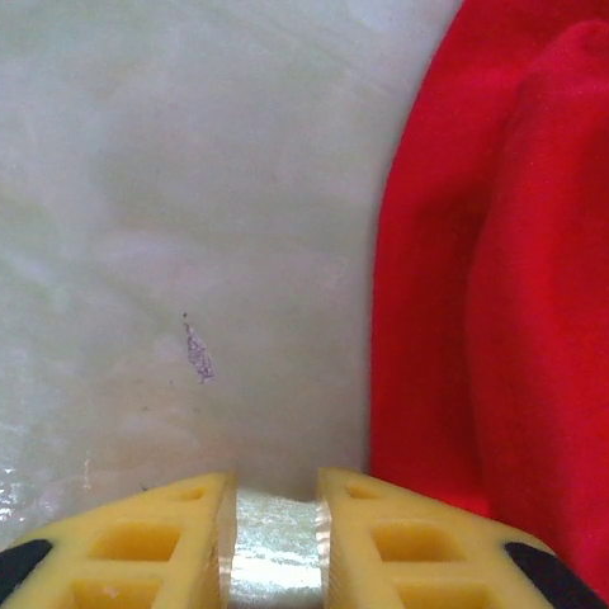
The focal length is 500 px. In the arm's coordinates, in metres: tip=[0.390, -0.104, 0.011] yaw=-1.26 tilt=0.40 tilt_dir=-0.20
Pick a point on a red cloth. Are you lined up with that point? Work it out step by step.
Red cloth: at (524, 282)
Going straight down, the gripper lands at: (274, 459)
Error right in the picture ~ 0.038 m
Error up in the picture ~ 0.036 m
Picture right, in the arm's axes = (cos(yaw), sin(yaw)) = (cos(-1.26), sin(-1.26)) = (0.306, -0.952)
Picture up, in the arm's axes = (-sin(yaw), cos(yaw)) = (0.952, 0.306)
Move = error right * picture right + error up * picture up = 0.038 * (0.306, -0.952) + 0.036 * (0.952, 0.306) = (0.046, -0.025) m
Target = tip + move = (0.390, -0.104) + (0.046, -0.025) = (0.436, -0.129) m
Length of the move = sqrt(0.046**2 + (-0.025)**2) = 0.052 m
Lined up (within 0.02 m)? 0.052 >= 0.02, so no
